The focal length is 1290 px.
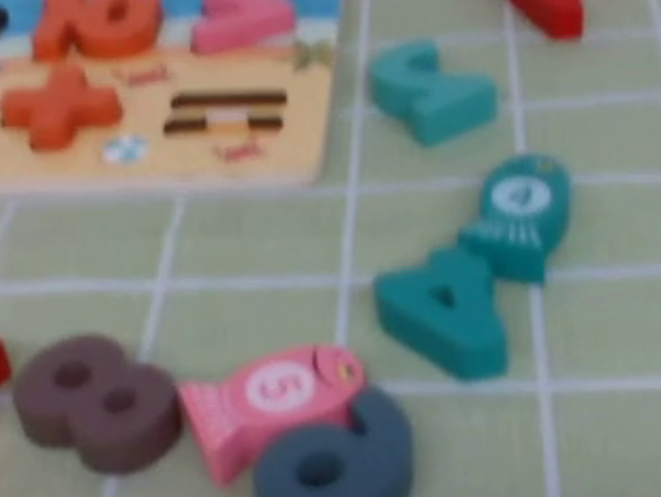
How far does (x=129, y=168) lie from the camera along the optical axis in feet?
1.235

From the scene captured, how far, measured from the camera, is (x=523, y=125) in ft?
1.263

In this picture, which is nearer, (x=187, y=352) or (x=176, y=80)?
(x=187, y=352)

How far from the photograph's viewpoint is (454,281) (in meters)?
0.314

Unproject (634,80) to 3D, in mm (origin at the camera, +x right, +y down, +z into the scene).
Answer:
(94, -52, 399)

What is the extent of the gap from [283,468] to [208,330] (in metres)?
0.064

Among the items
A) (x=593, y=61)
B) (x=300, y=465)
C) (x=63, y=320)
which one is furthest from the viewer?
(x=593, y=61)

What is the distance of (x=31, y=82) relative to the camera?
0.412 m

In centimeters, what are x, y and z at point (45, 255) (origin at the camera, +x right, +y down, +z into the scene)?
(-7.7, 0.2, 35.4)

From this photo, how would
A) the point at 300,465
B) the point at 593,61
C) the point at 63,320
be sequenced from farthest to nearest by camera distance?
the point at 593,61 > the point at 63,320 > the point at 300,465

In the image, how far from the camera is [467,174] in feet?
1.212

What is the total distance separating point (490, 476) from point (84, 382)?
97mm

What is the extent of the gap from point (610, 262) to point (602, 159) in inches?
1.80

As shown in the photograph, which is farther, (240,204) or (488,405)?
(240,204)

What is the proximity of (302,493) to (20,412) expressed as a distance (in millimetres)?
71

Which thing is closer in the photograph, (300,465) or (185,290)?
(300,465)

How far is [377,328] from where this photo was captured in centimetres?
32.2

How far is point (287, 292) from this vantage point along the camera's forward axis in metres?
0.336

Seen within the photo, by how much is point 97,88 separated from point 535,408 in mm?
177

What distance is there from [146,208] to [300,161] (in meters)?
0.046

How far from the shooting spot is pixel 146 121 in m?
0.395

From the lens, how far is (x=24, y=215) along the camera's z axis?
0.369 metres

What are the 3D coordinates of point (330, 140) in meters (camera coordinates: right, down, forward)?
(0.000, -0.032, 0.388)
